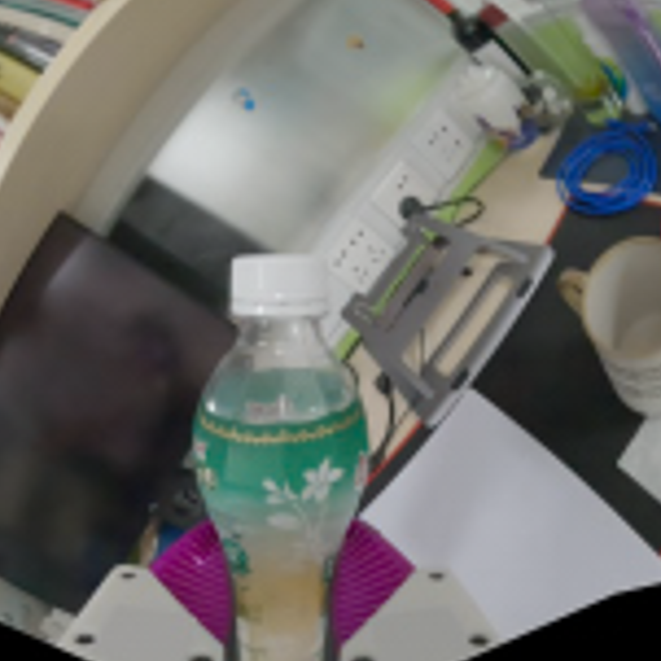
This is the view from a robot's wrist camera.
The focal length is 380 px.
Between pixel (28, 133) and pixel (256, 181), which is at greater depth? Return JSON.
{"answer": "pixel (256, 181)"}

Between pixel (348, 120) and pixel (264, 365), which is at greater depth? Return JSON.
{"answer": "pixel (348, 120)"}

Between pixel (63, 212) and pixel (295, 387), which is at greater depth? Return JSON.
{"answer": "pixel (63, 212)"}

Quick one: depth of pixel (400, 94)? (Unit: centimeters) No need to be exact. Return JSON.
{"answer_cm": 51}

